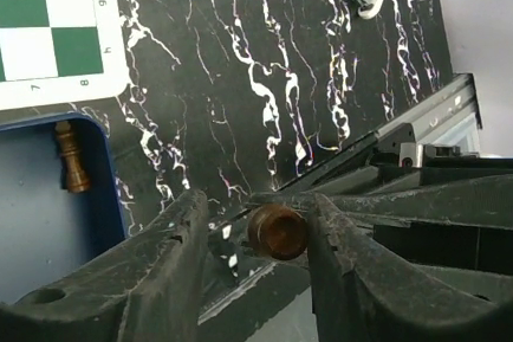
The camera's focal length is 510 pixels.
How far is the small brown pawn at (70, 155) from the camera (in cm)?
37.7
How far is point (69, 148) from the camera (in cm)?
37.8
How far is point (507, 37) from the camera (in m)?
0.733
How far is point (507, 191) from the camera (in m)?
0.175
